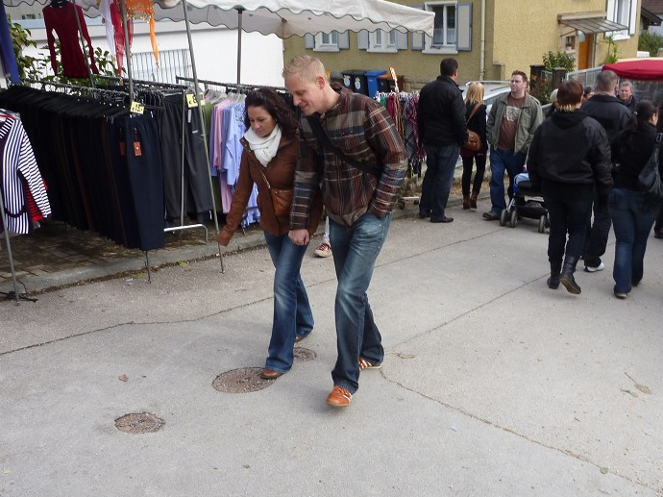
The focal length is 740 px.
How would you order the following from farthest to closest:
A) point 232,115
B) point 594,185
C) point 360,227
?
point 232,115 → point 594,185 → point 360,227

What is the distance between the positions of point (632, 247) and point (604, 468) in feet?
10.9

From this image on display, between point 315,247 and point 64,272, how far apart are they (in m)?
2.62

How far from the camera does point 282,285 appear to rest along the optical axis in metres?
4.68

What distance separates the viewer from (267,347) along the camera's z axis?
17.7 feet

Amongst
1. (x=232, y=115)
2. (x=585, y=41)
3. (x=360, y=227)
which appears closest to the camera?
(x=360, y=227)

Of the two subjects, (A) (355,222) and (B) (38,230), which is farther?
(B) (38,230)

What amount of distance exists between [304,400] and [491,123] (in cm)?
592

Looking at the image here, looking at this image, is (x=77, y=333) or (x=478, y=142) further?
(x=478, y=142)

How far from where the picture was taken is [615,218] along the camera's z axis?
661cm

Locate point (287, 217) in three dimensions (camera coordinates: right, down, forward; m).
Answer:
(-0.28, -0.20, 4.71)

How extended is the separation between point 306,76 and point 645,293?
427cm

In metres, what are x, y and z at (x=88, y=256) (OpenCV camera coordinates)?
(-2.45, 0.08, 7.39)

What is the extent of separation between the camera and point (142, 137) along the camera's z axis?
6.17 m

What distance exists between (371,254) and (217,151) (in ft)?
13.0

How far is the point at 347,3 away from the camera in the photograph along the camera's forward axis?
8734mm

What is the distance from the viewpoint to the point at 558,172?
643 centimetres

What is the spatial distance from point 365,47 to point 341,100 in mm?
25281

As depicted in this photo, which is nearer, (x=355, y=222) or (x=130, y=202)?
(x=355, y=222)

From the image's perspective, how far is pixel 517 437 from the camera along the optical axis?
4.18m

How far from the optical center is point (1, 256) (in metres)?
7.40

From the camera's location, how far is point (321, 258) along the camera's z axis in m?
7.62

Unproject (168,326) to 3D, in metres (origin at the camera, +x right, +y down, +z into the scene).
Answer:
(-1.27, 0.60, 5.72)
